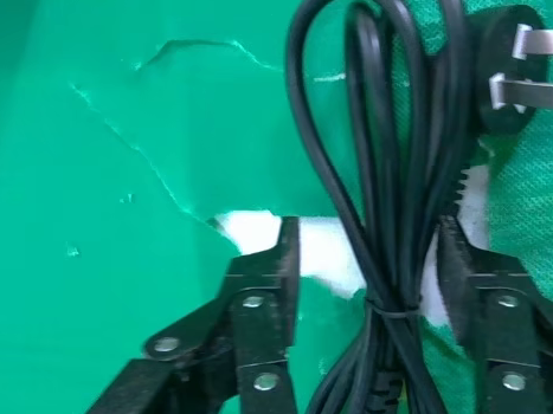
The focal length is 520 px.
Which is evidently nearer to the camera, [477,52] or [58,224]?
[477,52]

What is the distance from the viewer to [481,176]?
6.59 inches

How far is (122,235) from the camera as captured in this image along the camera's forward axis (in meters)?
0.236

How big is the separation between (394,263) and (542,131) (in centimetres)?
6.4

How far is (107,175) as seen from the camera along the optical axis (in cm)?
23.5

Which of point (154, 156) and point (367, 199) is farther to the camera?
point (154, 156)

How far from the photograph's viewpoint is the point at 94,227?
243mm

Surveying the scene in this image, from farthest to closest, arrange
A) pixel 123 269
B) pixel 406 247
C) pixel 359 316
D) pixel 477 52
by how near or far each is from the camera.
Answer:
1. pixel 123 269
2. pixel 359 316
3. pixel 406 247
4. pixel 477 52

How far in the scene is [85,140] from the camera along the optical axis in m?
0.237

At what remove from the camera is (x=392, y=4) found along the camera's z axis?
145mm

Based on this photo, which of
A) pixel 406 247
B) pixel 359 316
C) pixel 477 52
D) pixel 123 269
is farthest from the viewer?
pixel 123 269

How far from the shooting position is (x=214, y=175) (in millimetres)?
211

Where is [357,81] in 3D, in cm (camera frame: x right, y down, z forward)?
(2.5, -3.9, 15.9)

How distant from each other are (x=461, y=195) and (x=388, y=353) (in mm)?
56

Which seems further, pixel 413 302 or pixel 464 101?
pixel 413 302

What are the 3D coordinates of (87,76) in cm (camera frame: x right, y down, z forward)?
(-7.9, -5.5, 23.1)

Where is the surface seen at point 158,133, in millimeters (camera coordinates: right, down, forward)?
(-48, -30, 220)

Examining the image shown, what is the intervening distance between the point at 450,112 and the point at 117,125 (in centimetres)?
14.5

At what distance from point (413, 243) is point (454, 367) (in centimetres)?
5.7

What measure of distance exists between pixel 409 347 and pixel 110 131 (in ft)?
0.503

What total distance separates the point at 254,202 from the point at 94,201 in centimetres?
8.0

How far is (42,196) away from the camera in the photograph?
253mm

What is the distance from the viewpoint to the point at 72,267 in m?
0.252
